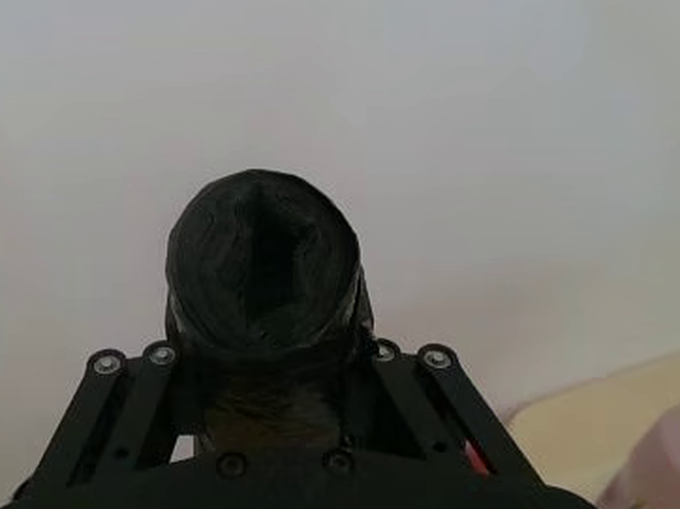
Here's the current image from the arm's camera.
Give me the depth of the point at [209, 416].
approximately 16.3 centimetres

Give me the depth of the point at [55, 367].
approximately 29.1 centimetres

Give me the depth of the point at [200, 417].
approximately 16.3 centimetres

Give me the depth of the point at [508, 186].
approximately 41.4 centimetres

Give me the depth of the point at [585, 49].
approximately 40.0 centimetres

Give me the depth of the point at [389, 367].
approximately 15.7 centimetres

